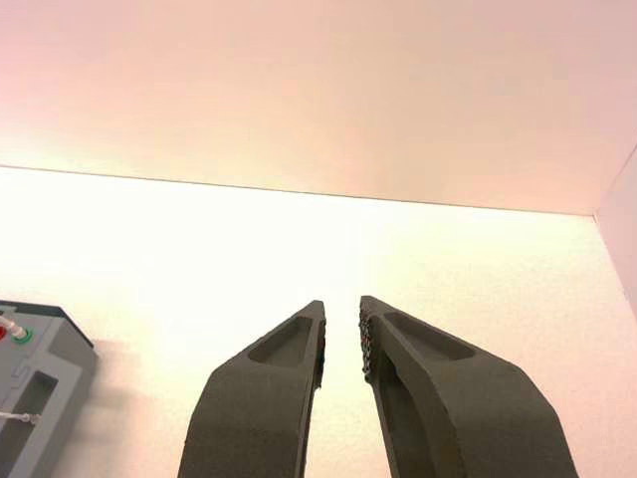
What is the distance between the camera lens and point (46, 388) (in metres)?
0.32

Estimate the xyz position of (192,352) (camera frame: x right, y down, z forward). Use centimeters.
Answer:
(-12.6, 11.3, 42.0)

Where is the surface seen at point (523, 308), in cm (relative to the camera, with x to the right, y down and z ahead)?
(22.0, 7.4, 45.4)

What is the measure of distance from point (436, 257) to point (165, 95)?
0.37 metres

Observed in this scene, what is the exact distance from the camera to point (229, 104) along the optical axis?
1.596 feet

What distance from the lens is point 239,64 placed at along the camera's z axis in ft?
1.48

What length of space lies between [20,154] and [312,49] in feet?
1.46

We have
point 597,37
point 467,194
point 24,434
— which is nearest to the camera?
point 24,434

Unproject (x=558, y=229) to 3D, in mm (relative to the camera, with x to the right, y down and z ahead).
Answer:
(301, -12, 529)

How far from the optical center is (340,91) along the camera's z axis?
0.46 m

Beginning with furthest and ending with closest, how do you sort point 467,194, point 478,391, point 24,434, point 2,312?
point 467,194 > point 2,312 > point 24,434 > point 478,391

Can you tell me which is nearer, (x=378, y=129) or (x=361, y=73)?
(x=361, y=73)

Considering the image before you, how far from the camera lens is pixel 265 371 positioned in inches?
3.26

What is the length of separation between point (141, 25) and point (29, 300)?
32.0cm

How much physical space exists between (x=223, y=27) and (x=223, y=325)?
304 millimetres

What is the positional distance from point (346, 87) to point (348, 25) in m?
0.06

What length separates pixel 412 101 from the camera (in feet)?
1.51

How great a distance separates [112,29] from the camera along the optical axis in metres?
0.44

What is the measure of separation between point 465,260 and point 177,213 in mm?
362

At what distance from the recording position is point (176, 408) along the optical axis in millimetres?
384

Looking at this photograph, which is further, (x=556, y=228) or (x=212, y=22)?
(x=556, y=228)

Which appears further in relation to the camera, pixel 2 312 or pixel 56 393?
pixel 2 312

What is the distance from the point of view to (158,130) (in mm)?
525
